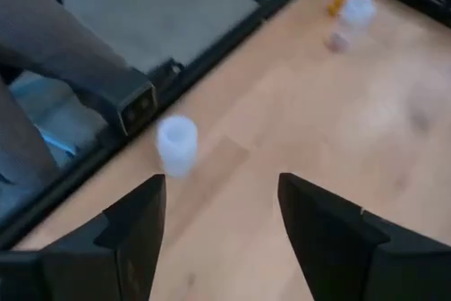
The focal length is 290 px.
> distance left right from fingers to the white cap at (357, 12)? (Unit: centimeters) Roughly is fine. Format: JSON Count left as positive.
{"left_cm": -17}
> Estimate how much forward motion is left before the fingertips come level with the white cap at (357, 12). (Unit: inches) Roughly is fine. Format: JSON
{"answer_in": 11}
